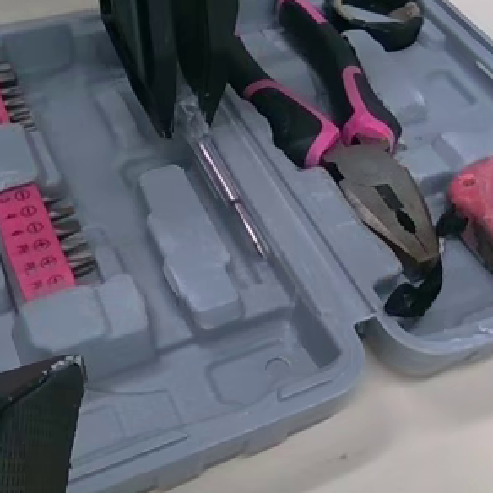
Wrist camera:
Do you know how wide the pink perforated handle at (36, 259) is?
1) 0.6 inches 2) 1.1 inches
1
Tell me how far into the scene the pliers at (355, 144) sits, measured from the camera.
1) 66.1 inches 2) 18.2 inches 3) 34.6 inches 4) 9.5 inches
4
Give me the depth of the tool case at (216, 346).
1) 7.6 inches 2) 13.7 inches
1
